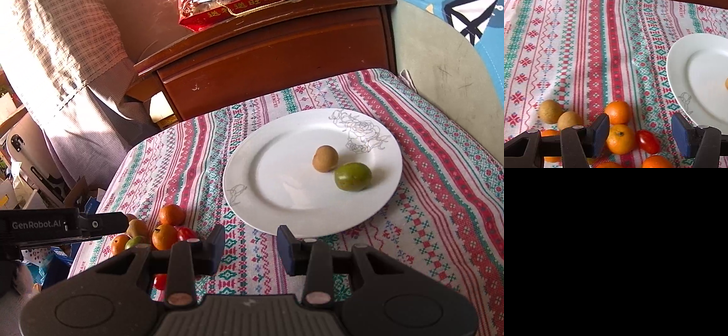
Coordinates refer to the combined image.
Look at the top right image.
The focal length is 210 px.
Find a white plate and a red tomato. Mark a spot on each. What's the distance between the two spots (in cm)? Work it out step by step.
White plate: pixel (700, 70), depth: about 30.6 cm
Red tomato: pixel (647, 141), depth: about 20.7 cm
Difference in the image plane: about 10.9 cm
Depth difference = 30.6 - 20.7 = 9.9 cm
Distance = sqrt(difference in the image plane^2 + depth difference^2) = sqrt(10.9^2 + 9.9^2) = 14.7 cm
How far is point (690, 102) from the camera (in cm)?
25.4
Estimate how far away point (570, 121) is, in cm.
19.2
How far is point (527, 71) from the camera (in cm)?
24.4
